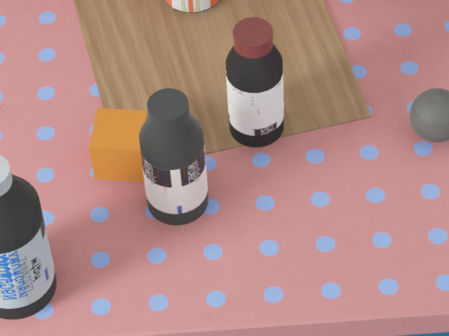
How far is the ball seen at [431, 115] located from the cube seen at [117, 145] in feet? 0.8 ft.
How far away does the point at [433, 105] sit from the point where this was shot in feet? 4.2 ft.
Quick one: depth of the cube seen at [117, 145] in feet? 4.1 ft.
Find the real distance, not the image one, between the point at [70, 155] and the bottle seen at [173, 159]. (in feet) 0.5 ft.
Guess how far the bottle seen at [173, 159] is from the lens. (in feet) 3.9 ft.
